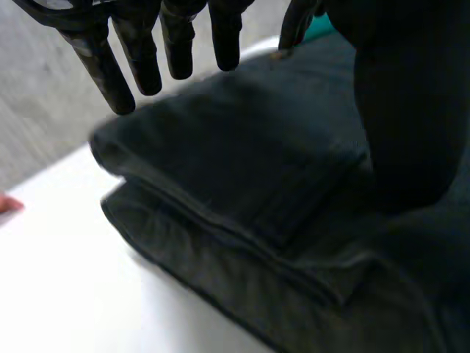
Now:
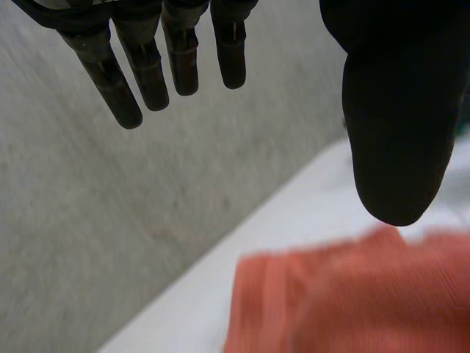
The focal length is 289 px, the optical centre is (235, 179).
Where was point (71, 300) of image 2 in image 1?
out of view
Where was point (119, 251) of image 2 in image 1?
out of view
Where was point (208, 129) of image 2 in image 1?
out of view
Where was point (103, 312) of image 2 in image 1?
out of view
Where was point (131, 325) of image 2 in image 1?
out of view
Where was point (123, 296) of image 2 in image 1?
out of view
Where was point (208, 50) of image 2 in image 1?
out of view
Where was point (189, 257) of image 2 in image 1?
[68, 141]
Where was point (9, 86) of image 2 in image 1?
out of view
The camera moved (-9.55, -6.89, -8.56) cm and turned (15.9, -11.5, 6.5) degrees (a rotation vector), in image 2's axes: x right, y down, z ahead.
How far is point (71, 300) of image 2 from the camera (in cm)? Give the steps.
Match in image 1: out of view, so can't triangulate
Estimated depth ≈ 57.2 cm
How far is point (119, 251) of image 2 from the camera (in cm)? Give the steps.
Match in image 1: out of view, so can't triangulate
Estimated depth ≈ 62.6 cm
